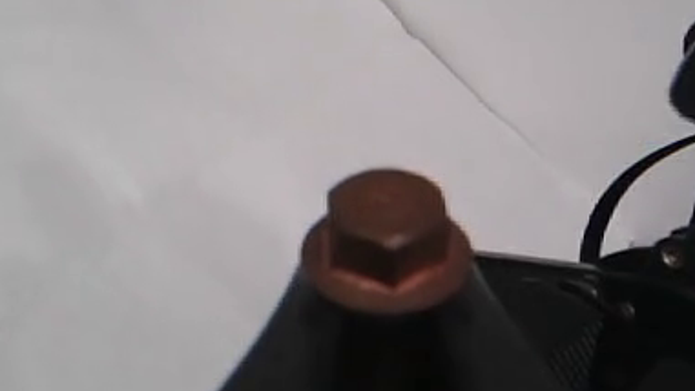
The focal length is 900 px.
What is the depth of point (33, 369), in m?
0.421
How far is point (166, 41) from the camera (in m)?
0.601
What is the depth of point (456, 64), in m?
0.760
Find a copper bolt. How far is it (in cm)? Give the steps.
Location: (385, 253)
Edge pixels: (305, 242), (467, 242)
Size in the image = 467 − 305 = 162 px
True size ≈ 1.9 cm
Distance = focal length × true size ÷ size in the image = 900 × 1.9 ÷ 162 = 10.6 cm
